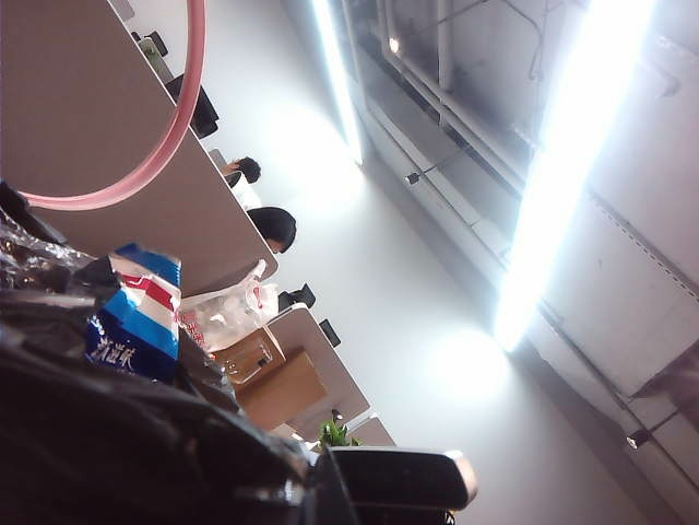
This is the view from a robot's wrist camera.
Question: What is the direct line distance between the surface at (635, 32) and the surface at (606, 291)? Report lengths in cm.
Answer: 181.7 centimetres

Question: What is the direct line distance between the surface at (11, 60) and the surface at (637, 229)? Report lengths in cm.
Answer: 289.0 centimetres

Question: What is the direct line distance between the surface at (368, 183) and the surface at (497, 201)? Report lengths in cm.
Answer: 175.7 centimetres

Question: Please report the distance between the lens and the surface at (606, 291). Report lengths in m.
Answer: 3.327 metres

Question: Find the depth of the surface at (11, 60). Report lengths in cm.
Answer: 55.6 centimetres

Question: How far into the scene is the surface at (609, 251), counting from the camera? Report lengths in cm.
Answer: 305.2 centimetres

